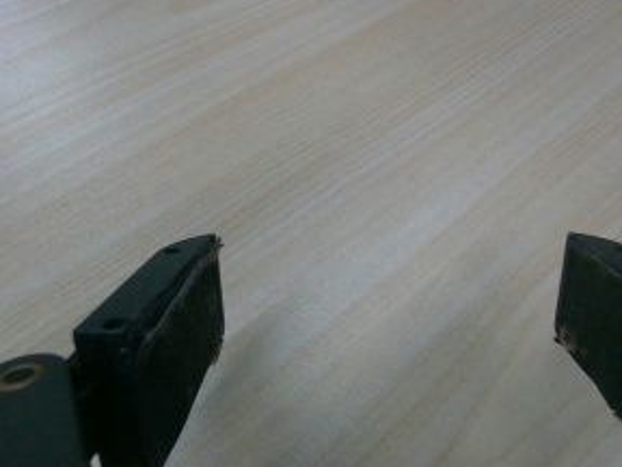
Of pixel x=87, y=33 and pixel x=109, y=249, the one with the larger depth is pixel x=87, y=33.
The picture puts pixel x=569, y=431 at a depth of 105 millimeters.
The straight-line distance between pixel x=292, y=204 and pixel x=87, y=189 is 59 millimeters.
The nearer to the camera, of pixel x=87, y=189 and pixel x=167, y=55, is pixel x=87, y=189.
Pixel x=292, y=204 sits 137 millimeters from the camera.
